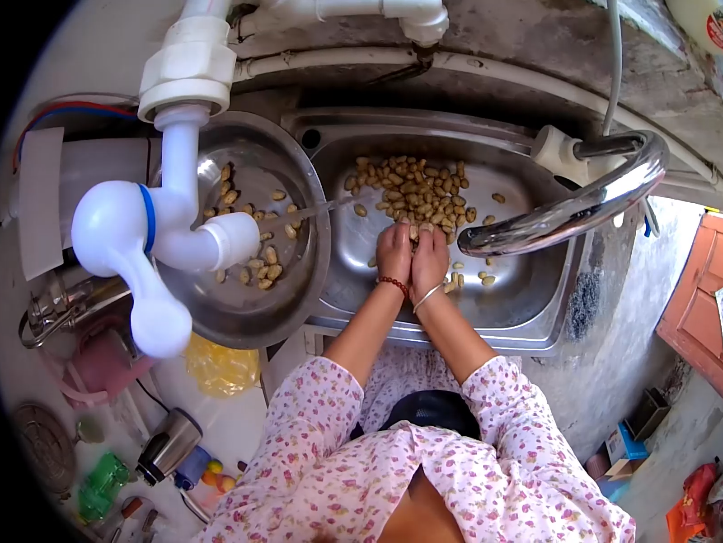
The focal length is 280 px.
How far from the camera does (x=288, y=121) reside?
0.386m

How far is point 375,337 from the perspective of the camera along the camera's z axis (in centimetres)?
39.7

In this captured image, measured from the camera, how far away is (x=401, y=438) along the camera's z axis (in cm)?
24.9

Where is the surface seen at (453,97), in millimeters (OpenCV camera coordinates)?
(138, -284, 371)

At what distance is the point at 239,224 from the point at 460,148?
507 millimetres

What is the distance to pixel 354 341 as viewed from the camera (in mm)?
383

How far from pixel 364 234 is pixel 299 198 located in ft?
0.703

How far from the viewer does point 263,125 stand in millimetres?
304

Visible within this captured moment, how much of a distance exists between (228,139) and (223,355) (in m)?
0.392

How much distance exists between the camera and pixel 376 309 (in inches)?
15.82

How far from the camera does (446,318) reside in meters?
0.368

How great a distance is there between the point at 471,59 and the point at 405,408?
0.549m

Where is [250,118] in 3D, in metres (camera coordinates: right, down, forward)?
(-0.154, -0.198, 0.307)

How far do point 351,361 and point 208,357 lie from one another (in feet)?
0.891

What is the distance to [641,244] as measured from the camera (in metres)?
0.889

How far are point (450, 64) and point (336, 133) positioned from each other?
0.714 feet

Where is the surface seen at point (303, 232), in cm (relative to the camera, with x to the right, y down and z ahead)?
(-9.2, -6.0, 42.7)

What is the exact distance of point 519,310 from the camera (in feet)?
1.489
